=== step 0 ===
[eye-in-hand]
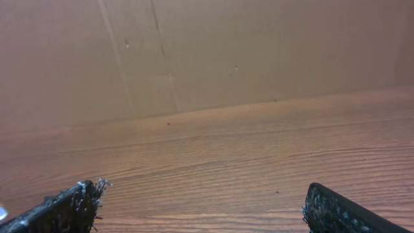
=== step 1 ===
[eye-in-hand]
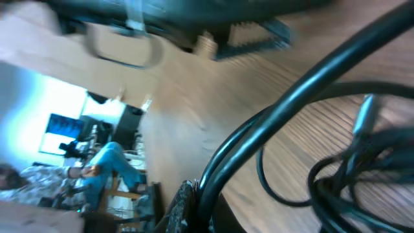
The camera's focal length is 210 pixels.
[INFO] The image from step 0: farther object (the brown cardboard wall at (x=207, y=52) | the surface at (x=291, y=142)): The brown cardboard wall at (x=207, y=52).
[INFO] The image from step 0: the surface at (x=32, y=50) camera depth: 0.62 meters.
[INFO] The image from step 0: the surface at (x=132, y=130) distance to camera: 0.60 meters.
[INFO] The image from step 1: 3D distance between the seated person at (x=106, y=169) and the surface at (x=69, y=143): 0.70 meters.
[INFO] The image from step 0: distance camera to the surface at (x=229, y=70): 0.59 meters.
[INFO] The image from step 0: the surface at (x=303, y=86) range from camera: 0.59 meters.
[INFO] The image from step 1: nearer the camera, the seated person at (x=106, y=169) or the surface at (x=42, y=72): The surface at (x=42, y=72).
